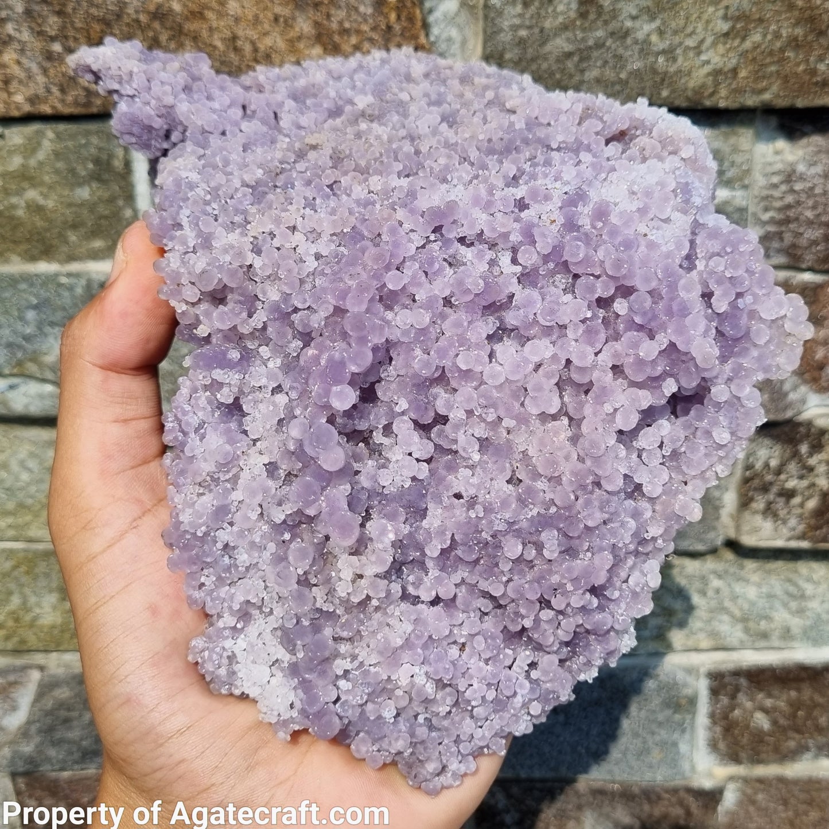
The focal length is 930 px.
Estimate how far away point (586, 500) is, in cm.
20.6
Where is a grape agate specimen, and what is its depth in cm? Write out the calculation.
Location: (437, 381)
Edges: (402, 50), (471, 770)
Span in pixels = sqrt((471 - 402)**2 + (770 - 50)**2) = 723 px
Physical span ~ 16.5 cm
Depth = focal length * physical span / span in pixels = 930 * 16.5 / 723 = 21.2 cm
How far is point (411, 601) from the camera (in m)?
0.215
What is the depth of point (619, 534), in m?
0.210
